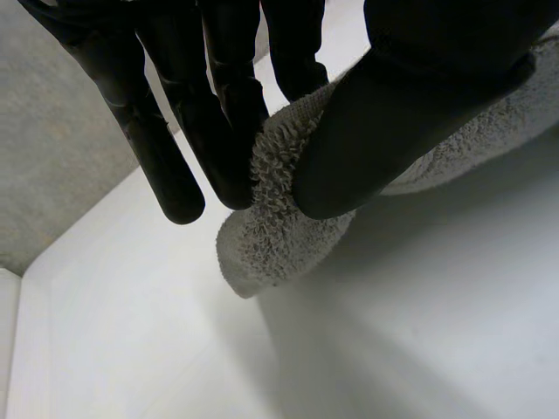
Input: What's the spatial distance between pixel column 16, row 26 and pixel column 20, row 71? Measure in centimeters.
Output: 6.8 centimeters
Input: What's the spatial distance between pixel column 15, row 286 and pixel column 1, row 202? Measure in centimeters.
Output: 15.8 centimeters
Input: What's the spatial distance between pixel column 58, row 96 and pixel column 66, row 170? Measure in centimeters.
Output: 13.9 centimeters
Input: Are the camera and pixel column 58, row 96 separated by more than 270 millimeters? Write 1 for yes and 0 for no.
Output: 1
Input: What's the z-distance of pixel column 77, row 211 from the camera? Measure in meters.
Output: 0.698 meters
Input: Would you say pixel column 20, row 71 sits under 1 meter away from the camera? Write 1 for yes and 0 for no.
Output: 1
